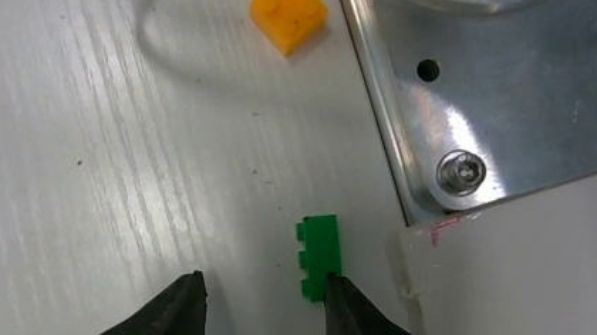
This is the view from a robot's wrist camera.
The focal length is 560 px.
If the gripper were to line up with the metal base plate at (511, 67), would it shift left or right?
Confirmed: right.

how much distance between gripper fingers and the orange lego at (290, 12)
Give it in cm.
Estimated at 7.8 cm.

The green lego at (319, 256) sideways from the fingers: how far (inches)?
Probably 0.6 in to the right.

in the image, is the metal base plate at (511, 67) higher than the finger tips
Yes.

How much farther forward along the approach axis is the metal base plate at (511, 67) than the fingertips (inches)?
1.9 in or so.

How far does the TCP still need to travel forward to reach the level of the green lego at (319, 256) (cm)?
Roughly 1.1 cm ahead of the tips.

